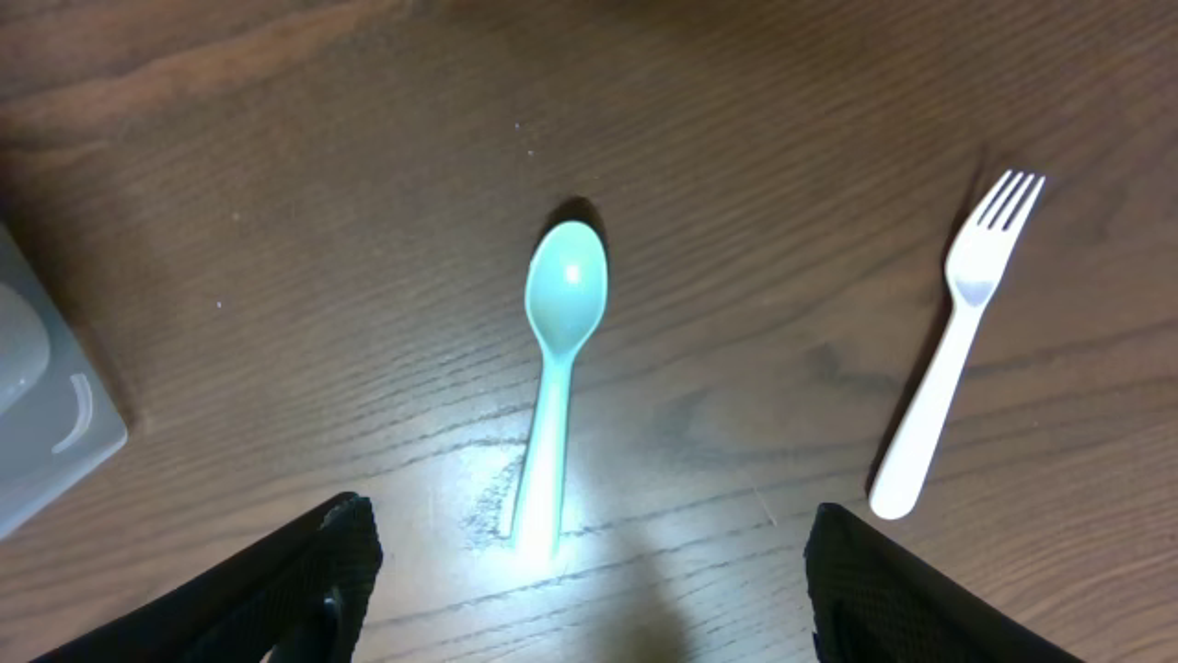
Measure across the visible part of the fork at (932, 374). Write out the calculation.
Actual size: about 15.8 cm
Endpoints: (877, 515), (1014, 171)
Apparent size = sqrt((1014 - 877)^2 + (515 - 171)^2) = 370 px
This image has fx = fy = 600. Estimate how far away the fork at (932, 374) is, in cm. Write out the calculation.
Depth = focal length * actual size / apparent size = 600 * 15.8 / 370 = 25.6 cm
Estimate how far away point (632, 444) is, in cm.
26.9
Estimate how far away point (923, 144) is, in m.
0.24
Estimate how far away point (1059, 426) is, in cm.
27.2
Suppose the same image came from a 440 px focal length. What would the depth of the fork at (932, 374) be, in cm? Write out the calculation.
Depth = focal length * actual size / apparent size = 440 * 15.8 / 370 = 18.8 cm
